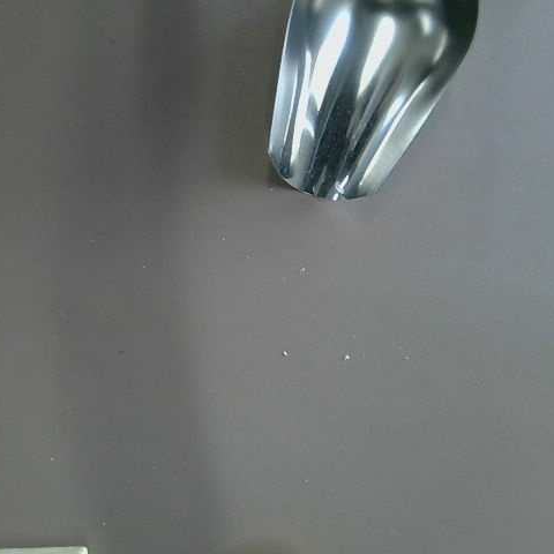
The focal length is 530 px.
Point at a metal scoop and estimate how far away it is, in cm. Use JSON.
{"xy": [365, 94], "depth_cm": 30.3}
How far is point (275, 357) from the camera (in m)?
0.347
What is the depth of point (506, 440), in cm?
34.7
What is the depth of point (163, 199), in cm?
33.7
